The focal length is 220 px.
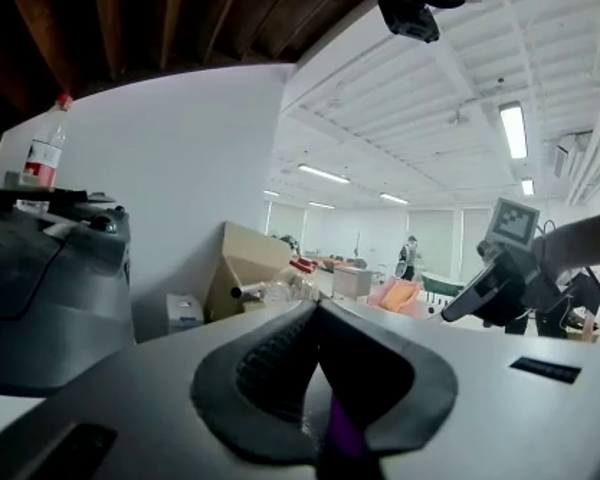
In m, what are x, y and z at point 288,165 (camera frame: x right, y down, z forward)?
(-0.226, -1.360, 3.842)

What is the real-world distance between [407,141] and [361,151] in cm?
69.7

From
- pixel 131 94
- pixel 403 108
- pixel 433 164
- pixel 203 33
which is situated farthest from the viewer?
pixel 433 164

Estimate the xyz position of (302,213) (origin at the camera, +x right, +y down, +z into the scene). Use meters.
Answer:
(0.067, -0.660, 5.406)

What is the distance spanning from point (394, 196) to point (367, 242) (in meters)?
1.36

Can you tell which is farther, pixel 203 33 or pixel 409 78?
pixel 409 78

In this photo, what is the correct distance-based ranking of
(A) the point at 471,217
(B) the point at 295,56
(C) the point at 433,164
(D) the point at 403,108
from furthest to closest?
(A) the point at 471,217 → (C) the point at 433,164 → (D) the point at 403,108 → (B) the point at 295,56

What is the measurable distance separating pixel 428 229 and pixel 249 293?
5.21 metres

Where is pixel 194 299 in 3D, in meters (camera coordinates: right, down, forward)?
(-0.573, 0.341, 1.161)

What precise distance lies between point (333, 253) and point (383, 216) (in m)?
1.61

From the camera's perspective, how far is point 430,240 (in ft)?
15.79

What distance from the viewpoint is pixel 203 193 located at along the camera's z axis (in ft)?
4.30

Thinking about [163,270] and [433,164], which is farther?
[433,164]

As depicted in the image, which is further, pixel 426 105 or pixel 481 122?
pixel 426 105

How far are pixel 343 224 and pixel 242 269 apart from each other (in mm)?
4485

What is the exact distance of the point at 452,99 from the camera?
156.5 centimetres

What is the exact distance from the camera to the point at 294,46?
1278mm

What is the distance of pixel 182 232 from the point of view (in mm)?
1272

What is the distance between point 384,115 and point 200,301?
2588 mm

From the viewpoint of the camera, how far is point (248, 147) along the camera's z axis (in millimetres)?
1430

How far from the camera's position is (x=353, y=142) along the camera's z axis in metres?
2.80

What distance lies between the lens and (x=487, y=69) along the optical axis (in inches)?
42.04

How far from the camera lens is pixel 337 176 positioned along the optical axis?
3946mm
